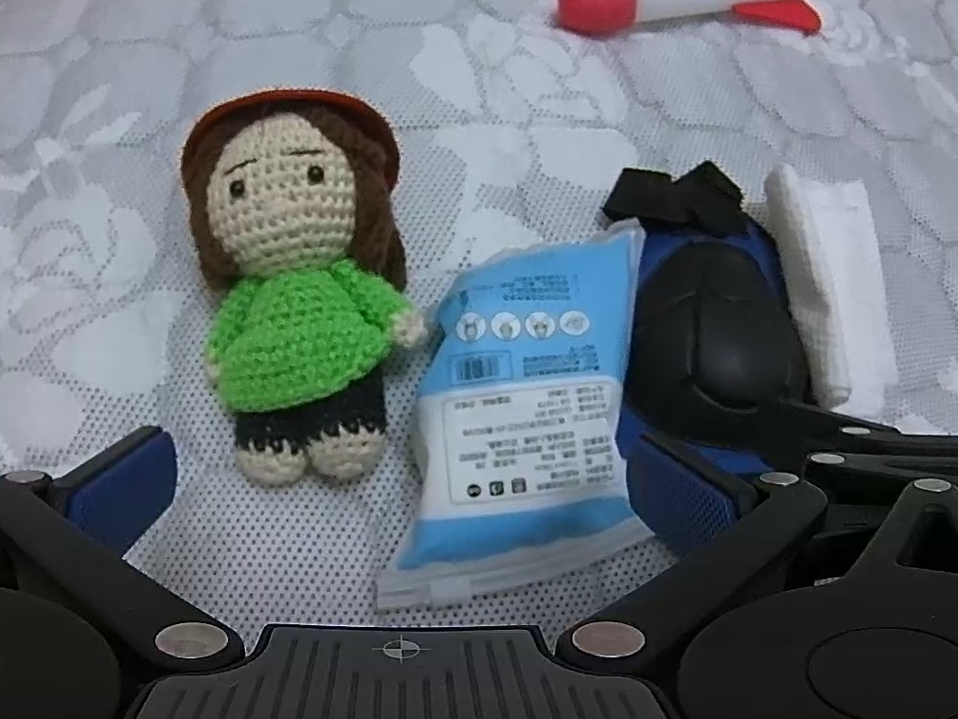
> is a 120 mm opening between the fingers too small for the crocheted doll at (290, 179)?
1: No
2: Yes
1: No
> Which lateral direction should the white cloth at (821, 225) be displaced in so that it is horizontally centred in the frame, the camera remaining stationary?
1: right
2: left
2: left
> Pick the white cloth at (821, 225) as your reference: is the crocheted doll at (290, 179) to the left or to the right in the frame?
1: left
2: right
1: left
